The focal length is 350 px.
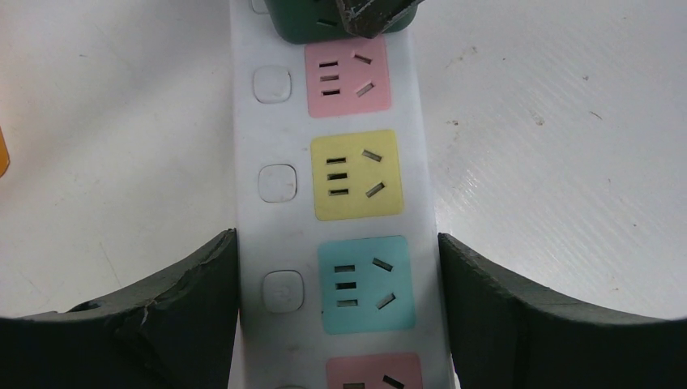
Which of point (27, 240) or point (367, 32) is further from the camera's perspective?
point (27, 240)

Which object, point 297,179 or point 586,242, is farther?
point 586,242

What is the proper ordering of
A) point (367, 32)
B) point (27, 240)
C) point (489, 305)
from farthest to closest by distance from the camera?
point (27, 240) → point (367, 32) → point (489, 305)

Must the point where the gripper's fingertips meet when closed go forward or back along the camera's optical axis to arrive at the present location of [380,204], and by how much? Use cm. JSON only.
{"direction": "back", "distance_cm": 2.5}

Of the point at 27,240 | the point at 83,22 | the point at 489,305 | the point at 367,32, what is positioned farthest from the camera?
the point at 83,22

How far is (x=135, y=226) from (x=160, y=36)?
0.318ft

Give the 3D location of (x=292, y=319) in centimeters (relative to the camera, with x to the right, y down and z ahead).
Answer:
(-1.8, 4.2, 12.0)

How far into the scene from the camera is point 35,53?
177 mm

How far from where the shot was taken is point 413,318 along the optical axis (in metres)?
0.119

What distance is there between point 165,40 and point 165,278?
0.139 metres

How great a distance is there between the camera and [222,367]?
110 mm

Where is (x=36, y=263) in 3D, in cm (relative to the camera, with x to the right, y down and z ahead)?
(-13.7, 3.0, 15.6)

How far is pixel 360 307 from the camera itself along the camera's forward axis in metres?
0.120

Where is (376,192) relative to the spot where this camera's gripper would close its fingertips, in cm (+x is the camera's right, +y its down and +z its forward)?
(1.2, -2.0, -2.4)

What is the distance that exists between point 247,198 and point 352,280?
1.86 inches

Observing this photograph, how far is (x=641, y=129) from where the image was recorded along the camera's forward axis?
17.8 centimetres

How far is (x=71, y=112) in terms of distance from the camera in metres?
0.172

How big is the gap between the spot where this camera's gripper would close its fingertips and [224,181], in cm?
6.3

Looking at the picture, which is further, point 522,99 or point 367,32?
point 522,99

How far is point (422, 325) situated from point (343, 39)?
10.6cm

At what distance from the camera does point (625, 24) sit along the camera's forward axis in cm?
19.2

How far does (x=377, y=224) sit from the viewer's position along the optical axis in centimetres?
12.4

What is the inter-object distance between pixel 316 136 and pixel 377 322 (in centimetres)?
6.8

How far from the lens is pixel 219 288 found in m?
0.108

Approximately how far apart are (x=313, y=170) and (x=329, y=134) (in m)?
0.014

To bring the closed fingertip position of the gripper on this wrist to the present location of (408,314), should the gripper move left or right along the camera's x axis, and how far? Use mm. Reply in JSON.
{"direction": "right", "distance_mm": 22}

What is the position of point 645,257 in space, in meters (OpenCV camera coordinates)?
(0.140, 0.029, 0.164)
